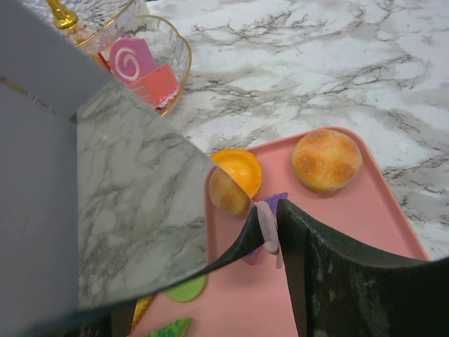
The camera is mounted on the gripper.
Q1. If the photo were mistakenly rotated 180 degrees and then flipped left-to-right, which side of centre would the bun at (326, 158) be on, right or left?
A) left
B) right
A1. B

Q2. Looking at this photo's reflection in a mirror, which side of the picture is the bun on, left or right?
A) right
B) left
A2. B

